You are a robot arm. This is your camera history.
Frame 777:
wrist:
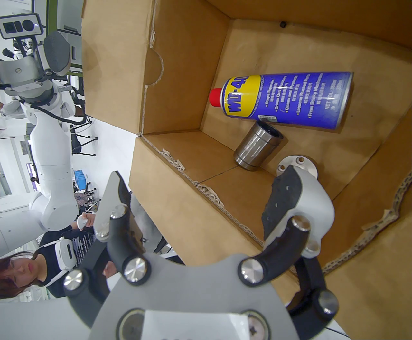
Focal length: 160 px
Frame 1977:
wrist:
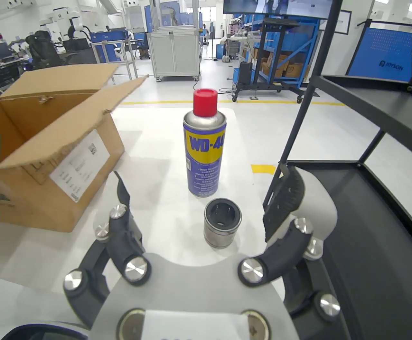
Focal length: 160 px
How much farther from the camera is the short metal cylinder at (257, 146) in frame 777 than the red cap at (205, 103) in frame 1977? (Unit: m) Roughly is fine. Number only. 0.04
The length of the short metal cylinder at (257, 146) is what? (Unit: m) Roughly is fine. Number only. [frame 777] 0.08
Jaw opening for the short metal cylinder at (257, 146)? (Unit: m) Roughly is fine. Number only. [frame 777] 0.05
